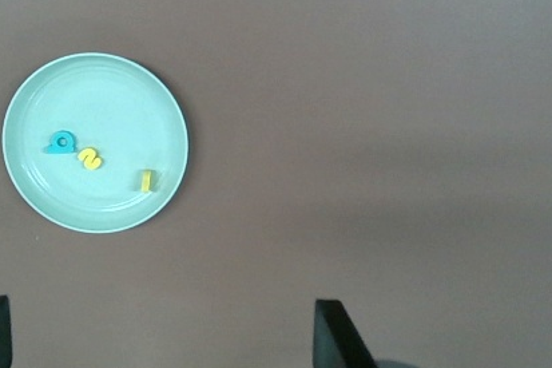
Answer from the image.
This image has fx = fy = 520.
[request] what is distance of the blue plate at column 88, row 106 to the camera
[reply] 22.2in
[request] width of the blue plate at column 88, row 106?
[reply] 7.8in
